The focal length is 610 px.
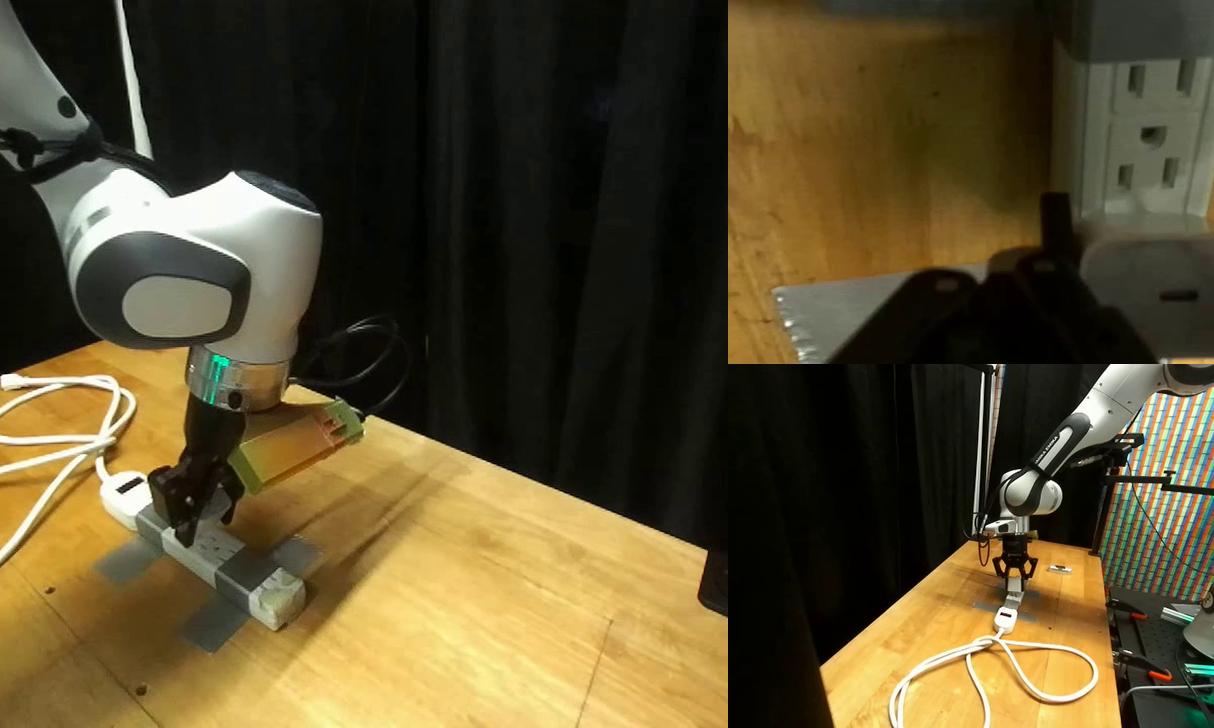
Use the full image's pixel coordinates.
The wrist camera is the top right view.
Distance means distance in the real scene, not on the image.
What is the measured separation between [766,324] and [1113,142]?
0.139 metres

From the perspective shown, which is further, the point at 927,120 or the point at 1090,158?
the point at 927,120

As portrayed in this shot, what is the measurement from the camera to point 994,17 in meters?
0.164

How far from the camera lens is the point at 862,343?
0.102 metres

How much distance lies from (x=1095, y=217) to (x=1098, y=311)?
71 millimetres

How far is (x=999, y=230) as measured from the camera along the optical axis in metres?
0.206

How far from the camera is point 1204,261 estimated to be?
138 mm

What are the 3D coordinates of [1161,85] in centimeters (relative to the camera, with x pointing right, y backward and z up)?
(4.7, -14.7, 2.4)

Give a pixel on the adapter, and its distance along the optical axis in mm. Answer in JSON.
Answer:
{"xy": [1147, 134], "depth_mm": 162}

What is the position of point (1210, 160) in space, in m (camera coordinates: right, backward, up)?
(0.066, -0.162, 0.006)

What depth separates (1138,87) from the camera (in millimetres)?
149

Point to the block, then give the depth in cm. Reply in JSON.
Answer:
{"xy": [1185, 291], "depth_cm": 14.0}

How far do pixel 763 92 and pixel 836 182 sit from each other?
0.033 metres

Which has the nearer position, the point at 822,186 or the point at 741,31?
the point at 741,31

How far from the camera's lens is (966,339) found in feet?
0.371

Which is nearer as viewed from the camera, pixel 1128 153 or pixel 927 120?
pixel 1128 153

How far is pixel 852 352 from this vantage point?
0.326 feet

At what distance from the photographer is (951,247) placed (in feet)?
0.685

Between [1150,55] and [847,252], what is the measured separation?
0.117 meters
